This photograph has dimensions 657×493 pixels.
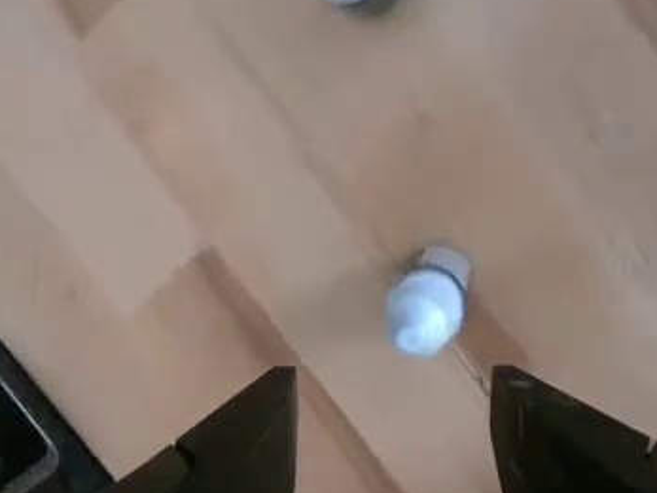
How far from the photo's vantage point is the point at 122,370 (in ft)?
0.688

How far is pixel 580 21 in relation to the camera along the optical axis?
146 millimetres

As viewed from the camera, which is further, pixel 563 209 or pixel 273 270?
pixel 273 270

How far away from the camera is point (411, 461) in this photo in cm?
18.5

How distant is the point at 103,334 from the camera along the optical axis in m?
0.208

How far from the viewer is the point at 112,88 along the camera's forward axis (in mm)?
186

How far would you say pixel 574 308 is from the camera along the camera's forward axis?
16.1 centimetres

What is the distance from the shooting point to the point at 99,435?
220 millimetres

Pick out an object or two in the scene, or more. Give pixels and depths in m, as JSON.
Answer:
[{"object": "white-capped bottle", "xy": [428, 308], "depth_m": 0.130}]

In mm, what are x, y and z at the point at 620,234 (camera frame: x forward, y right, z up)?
(154, 74, 3)

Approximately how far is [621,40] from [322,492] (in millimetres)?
156

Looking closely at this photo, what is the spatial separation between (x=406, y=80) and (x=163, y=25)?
71 millimetres

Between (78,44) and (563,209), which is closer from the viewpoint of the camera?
(563,209)

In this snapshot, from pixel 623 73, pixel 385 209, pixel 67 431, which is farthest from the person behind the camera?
pixel 67 431

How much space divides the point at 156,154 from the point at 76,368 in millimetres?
84

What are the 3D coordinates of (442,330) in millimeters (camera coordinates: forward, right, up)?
(132, 25, -18)

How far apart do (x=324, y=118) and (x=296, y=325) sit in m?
0.061

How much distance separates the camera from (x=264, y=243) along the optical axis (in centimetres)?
18.3
